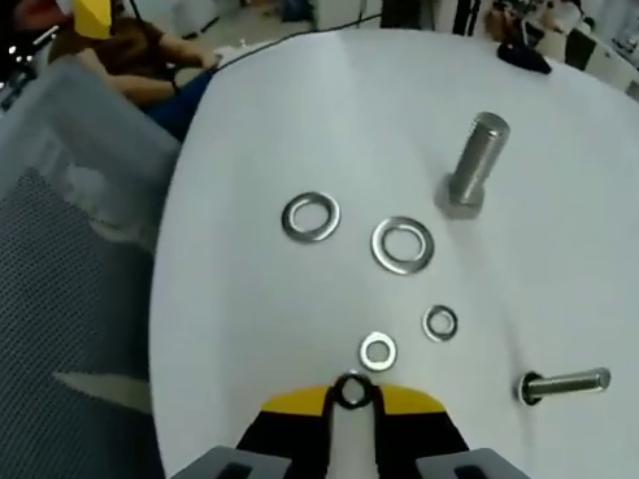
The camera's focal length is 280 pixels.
| which farther point [348, 396] or point [314, 226] | point [314, 226] |
| range to point [494, 309] | 124 millimeters |
| point [568, 355] range from camera | 100 millimeters |
